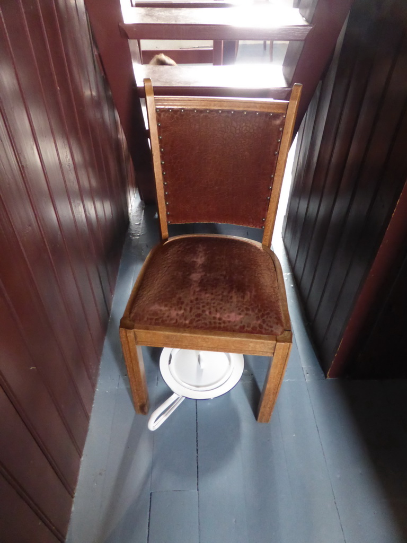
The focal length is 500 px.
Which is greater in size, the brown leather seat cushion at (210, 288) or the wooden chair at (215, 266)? The wooden chair comes out bigger.
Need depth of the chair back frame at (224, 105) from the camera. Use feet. It's about 4.8 feet away.
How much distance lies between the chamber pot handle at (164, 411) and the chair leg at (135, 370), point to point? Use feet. ~0.7 feet
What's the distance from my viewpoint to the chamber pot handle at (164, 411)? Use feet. Around 5.4 feet.
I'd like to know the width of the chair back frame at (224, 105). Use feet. Maybe 1.4 feet.
